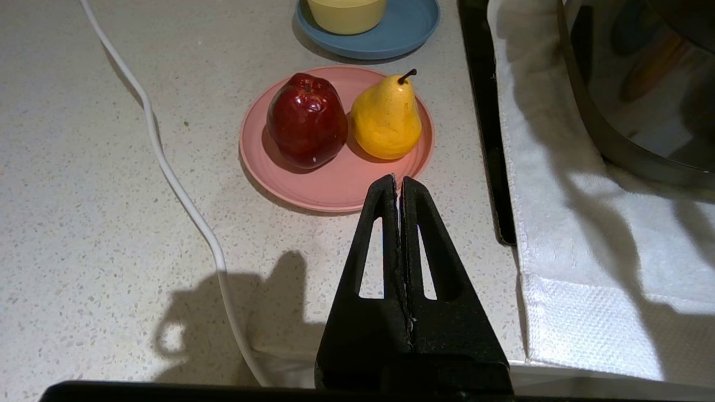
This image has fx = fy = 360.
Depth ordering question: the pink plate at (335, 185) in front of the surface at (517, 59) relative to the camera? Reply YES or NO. YES
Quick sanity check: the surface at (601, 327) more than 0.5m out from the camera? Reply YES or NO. NO
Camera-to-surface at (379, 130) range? 0.345m
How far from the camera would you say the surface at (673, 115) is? 0.289m
